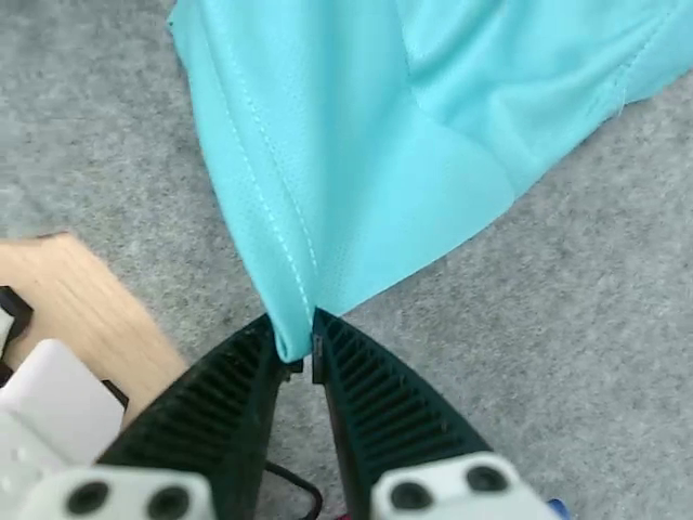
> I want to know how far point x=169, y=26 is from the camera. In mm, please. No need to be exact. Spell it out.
One hundred sixty-five millimetres.
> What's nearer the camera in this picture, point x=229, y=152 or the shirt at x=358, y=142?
Point x=229, y=152.
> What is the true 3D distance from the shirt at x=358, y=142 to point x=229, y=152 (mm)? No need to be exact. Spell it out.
Forty-seven millimetres.
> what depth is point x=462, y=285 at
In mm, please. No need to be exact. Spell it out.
Two hundred twenty-one millimetres.
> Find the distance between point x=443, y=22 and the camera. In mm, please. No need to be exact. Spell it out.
One hundred seventy-three millimetres.
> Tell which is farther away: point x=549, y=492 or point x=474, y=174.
Point x=549, y=492.
